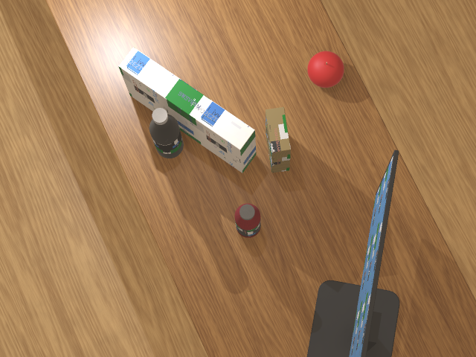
please estimate depth for the point at (395,160)
In metres, please.
I'd estimate 2.00 metres.

Q: distance between the bottle at (166,134) and the box at (189,110)? In metres, please.
0.07 metres

Are the camera and the bottle at (166,134) separated by more than 1 metre?
Yes.

Looking at this photo, what's the depth of the box at (189,110)? In metres, please.
Looks like 2.28 metres.

Is the camera closer to the point at (341,325) than to the point at (62,248)?
Yes.

